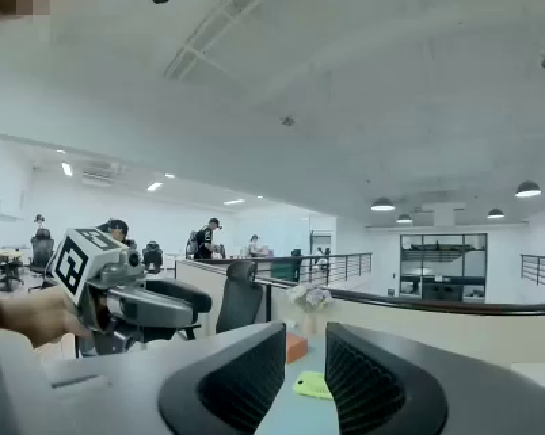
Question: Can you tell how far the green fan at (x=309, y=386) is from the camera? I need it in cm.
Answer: Approximately 59.6 cm

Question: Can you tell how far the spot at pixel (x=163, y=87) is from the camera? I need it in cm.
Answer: Approximately 240.3 cm

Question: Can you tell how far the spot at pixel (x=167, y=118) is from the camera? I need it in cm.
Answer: Approximately 249.6 cm

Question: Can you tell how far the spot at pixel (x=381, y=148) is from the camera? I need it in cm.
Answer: Approximately 389.3 cm

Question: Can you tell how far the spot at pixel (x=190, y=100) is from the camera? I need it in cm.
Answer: Approximately 265.7 cm

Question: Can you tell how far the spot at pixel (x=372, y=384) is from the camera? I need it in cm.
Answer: Approximately 6.1 cm

